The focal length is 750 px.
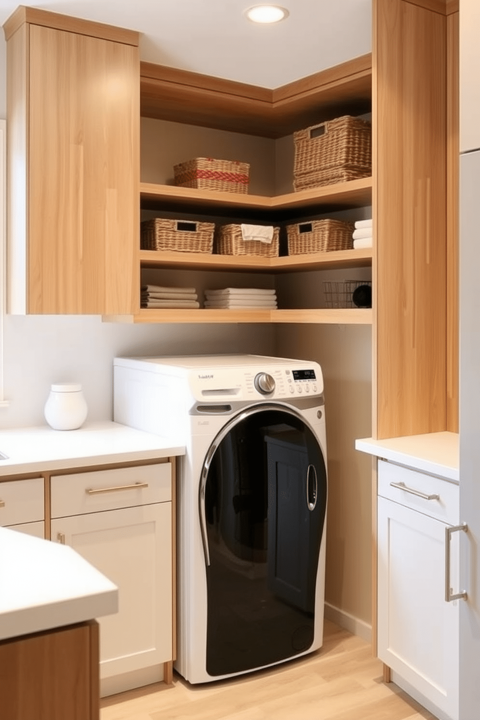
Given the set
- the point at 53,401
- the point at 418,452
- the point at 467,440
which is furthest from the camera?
the point at 53,401

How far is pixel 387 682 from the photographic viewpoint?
9.20 feet

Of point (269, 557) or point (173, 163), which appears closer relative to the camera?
point (269, 557)

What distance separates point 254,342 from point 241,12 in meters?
1.65

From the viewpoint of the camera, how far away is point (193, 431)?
8.86ft

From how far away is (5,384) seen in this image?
10.1ft

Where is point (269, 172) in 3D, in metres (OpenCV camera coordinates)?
(0.15, -0.96, 3.83)

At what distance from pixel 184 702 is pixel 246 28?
245 cm

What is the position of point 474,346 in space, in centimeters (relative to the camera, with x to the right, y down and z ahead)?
(49, -3, 157)

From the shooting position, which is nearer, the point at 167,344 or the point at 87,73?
the point at 87,73

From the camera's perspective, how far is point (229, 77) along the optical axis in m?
3.19

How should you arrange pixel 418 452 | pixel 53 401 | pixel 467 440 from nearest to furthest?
pixel 467 440, pixel 418 452, pixel 53 401

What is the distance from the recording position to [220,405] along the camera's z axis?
2.75 meters

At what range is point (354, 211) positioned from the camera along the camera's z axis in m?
3.34

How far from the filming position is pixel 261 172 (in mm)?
3797

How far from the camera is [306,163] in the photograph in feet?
10.4

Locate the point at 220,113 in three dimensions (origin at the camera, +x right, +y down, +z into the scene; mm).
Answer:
(-90, -1134, 3438)

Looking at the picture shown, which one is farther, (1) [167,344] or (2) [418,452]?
(1) [167,344]

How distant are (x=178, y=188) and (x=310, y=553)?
1574 millimetres

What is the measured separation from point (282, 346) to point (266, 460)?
1.08 m

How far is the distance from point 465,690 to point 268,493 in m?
1.29

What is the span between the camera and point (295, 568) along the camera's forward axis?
2959mm

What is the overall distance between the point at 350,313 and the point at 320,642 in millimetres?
1352
